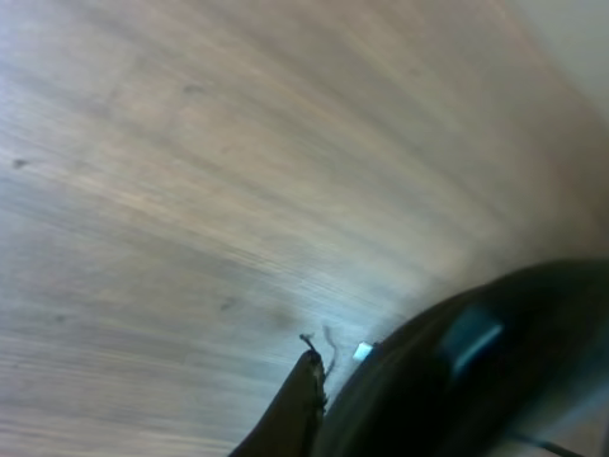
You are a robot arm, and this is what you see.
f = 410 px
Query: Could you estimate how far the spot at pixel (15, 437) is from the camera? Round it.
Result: 25 cm
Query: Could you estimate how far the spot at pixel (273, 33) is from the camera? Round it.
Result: 32 cm
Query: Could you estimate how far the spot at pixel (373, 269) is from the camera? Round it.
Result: 37 cm
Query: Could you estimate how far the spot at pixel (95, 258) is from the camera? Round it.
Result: 26 cm
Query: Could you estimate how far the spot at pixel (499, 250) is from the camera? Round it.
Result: 47 cm
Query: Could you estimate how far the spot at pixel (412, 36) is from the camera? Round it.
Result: 39 cm
